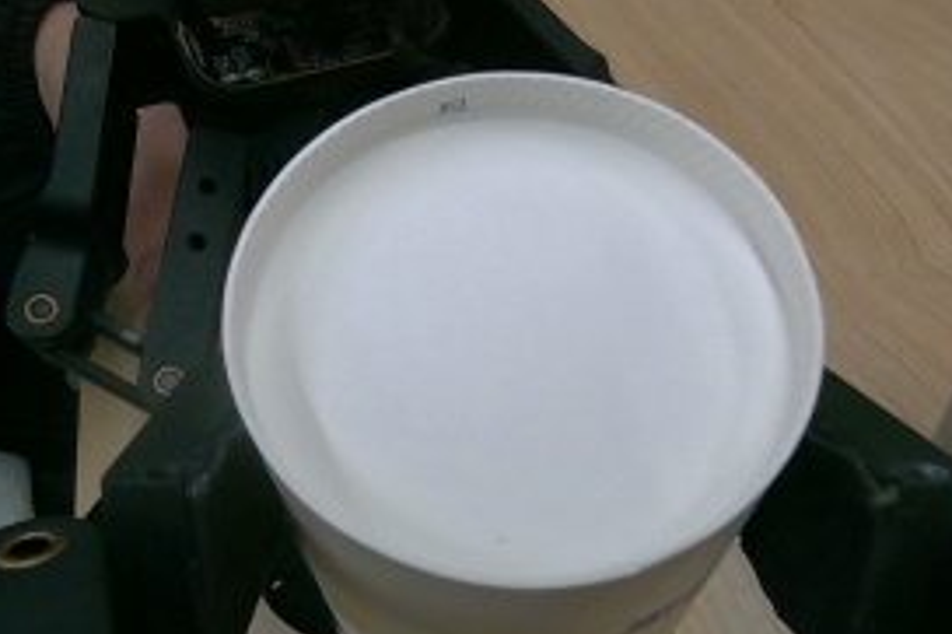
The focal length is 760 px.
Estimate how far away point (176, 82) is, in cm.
14.3
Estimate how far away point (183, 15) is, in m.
0.14
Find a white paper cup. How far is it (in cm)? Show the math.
Position in the image: (526, 317)
Edges: (247, 235), (732, 536)
Span in the image = √((732 - 247)² + (536 - 235)²) = 571 px
True span ≈ 5.5 cm
Depth = focal length × true span / span in the image = 760 × 5.5 / 571 = 7.3 cm
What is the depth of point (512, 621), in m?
0.07
